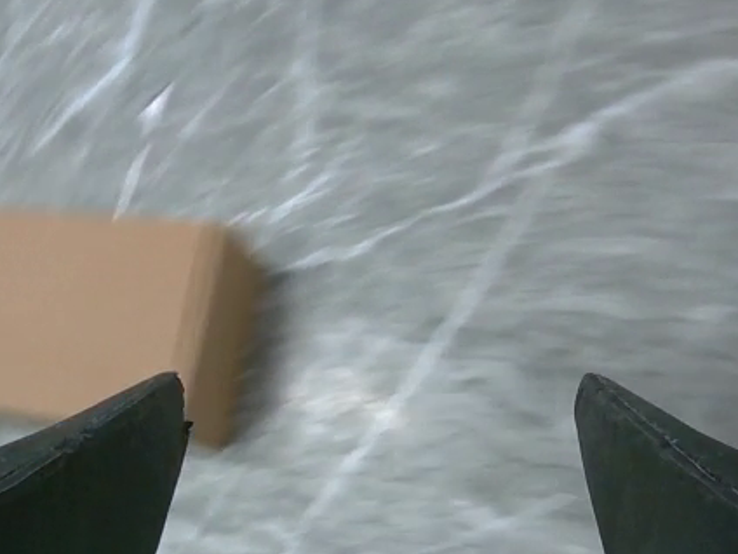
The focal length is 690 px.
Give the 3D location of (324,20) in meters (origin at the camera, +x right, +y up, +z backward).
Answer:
(-0.024, 0.143, -0.389)

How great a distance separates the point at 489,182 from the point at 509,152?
0.02 metres

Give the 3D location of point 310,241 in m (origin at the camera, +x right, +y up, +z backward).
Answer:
(-0.029, 0.018, -0.346)

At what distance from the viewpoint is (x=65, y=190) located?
39.1 cm

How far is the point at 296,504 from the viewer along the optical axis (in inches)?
11.97

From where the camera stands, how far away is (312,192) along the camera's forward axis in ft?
1.16

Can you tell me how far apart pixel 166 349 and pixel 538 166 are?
191 mm

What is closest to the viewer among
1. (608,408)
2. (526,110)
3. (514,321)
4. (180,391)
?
(608,408)

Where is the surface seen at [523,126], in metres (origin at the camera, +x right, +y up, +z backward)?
(0.077, 0.075, -0.340)

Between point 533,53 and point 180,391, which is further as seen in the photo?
point 533,53

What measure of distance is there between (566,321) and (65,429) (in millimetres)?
238

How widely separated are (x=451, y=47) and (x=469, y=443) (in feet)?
0.67

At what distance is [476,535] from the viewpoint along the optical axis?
11.12 inches

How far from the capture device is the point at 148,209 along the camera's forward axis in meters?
0.37

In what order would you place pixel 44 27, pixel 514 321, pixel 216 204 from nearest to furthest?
pixel 514 321 < pixel 216 204 < pixel 44 27

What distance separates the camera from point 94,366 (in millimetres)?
293

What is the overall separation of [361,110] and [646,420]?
28.2 cm

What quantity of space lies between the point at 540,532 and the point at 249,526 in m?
0.13

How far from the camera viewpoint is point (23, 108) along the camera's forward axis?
0.42 metres

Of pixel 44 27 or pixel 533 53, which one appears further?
pixel 44 27

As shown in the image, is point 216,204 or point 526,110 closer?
point 526,110

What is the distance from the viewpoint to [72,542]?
3.94 inches

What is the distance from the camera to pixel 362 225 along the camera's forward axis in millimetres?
342
